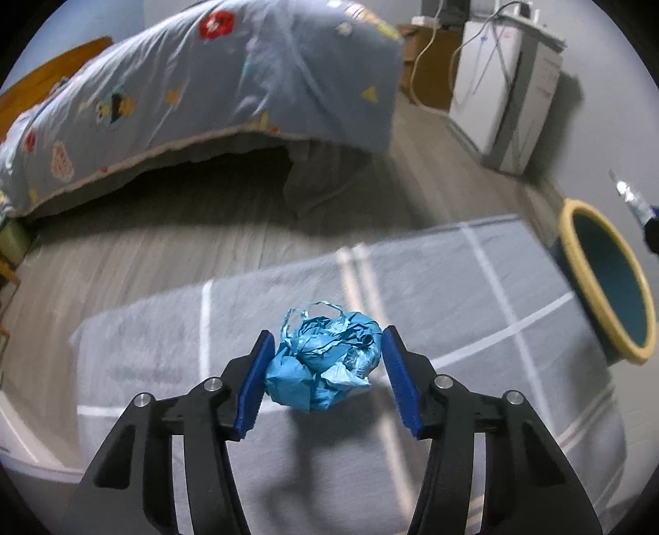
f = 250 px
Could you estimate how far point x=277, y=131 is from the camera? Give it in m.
0.396 m

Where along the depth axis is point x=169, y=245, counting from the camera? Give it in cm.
52.4 cm

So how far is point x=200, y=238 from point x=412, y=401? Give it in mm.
581 mm

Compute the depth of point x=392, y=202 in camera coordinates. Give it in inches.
23.8 in

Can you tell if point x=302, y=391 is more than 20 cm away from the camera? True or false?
false

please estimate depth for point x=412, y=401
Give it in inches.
2.9 in

